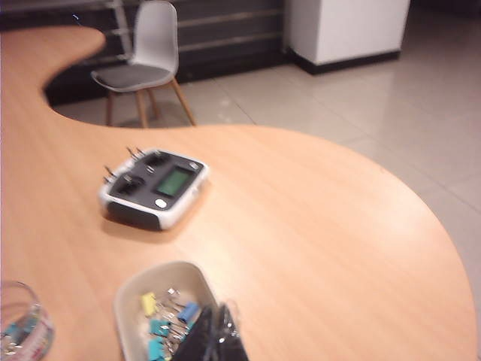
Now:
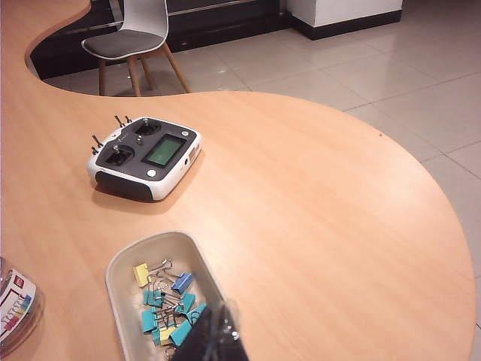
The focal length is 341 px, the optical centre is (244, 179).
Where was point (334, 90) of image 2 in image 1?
[335, 123]
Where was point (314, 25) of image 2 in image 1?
[315, 61]
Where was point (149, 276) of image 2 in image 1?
[155, 305]
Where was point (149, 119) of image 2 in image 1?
[159, 152]
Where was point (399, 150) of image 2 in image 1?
[399, 186]
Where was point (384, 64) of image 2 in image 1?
[383, 99]
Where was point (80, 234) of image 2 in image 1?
[89, 262]
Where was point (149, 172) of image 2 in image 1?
[158, 202]
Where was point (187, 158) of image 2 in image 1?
[195, 189]
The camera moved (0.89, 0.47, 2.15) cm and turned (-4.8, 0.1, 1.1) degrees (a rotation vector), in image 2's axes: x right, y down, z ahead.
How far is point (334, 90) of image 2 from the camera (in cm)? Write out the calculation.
Match in image 1: (335, 123)
Lens distortion: small
Without the rotation = (335, 123) rotated by (4.8, -0.1, -1.1) degrees = (335, 91)
Disparity in x = 335 − 334 = 1 px, too small to triangulate
Estimated depth ≈ 244.3 cm
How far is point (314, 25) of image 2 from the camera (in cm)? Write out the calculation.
Match in image 1: (315, 61)
Lens distortion: small
Without the rotation = (315, 61) rotated by (4.8, -0.1, -1.1) degrees = (314, 27)
Disparity in y = 27 − 25 = 2 px, too small to triangulate
Estimated depth ≈ 304.5 cm
